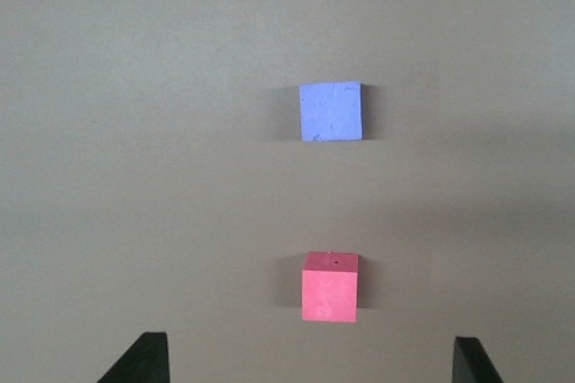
Give me the range from the camera to the bluish-purple cube located at x=331, y=116. I need it in cm.
Approx. 49.3 cm.
How deep is the pinkish-red cube located at x=328, y=272 relative to the fingertips, in the gripper's pointing direction, in cm?
Approx. 36.0 cm.
Would the tool's pointing direction hit within 5 cm of the bluish-purple cube located at x=331, y=116? True or false?
False.
